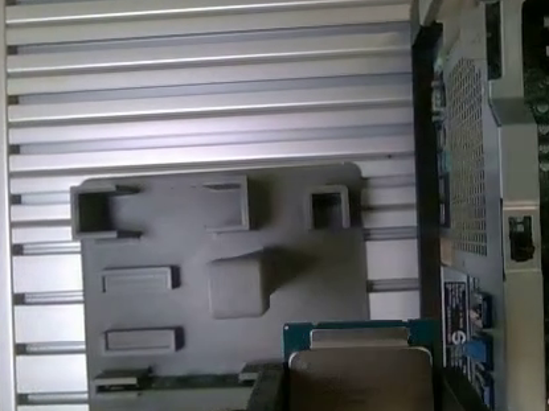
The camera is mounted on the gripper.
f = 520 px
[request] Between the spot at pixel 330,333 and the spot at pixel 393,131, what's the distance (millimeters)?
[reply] It comes to 266 millimeters.
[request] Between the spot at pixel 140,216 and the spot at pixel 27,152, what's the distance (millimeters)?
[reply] It comes to 111 millimeters.
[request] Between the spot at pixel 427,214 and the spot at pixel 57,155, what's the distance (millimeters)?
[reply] It comes to 288 millimeters.
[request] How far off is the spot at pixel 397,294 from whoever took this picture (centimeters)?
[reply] Roughly 38.4 centimeters.
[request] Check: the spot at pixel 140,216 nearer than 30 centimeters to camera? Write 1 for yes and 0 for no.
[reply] 0
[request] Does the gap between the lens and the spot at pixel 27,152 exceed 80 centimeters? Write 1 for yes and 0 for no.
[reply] 0
